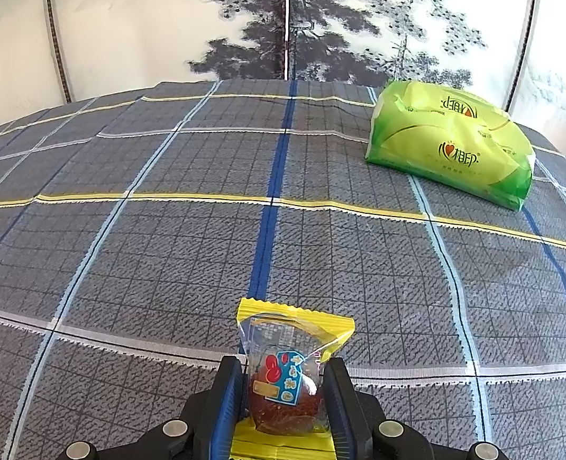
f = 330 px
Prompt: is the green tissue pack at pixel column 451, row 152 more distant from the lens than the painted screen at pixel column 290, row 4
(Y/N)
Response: N

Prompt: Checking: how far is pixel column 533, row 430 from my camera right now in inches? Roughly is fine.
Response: about 4 in

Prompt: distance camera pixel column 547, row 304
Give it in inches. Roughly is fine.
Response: about 6 in

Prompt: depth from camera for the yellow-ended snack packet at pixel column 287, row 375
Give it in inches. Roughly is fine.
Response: about 4 in

